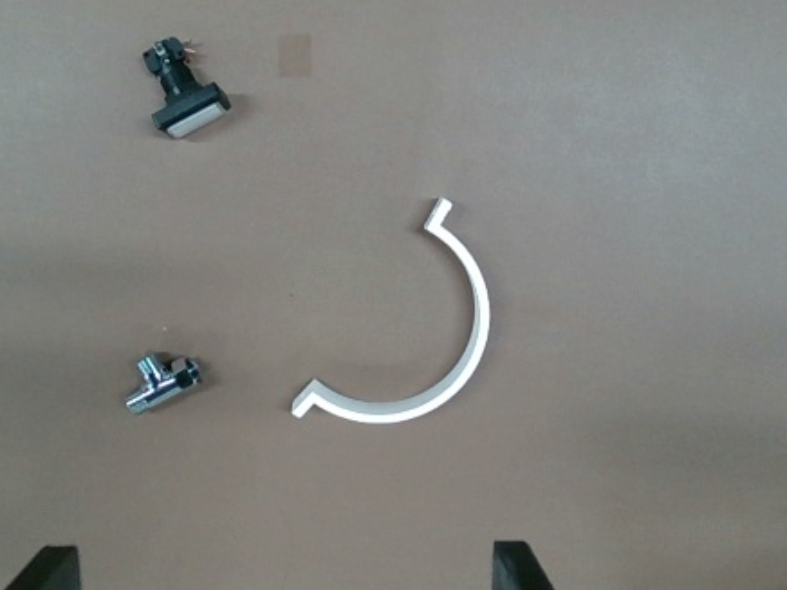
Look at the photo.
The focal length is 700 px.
1. Which answer, left or right, is the mistaken side of the gripper where the white curved bracket near (477, 329) sits in the camera view?
left
2. Suppose a toss meant for the white curved bracket near (477, 329) hit the small metal fitting near (163, 383) instead. Did it go wide to the left or right of the target, as seen by the camera?
left
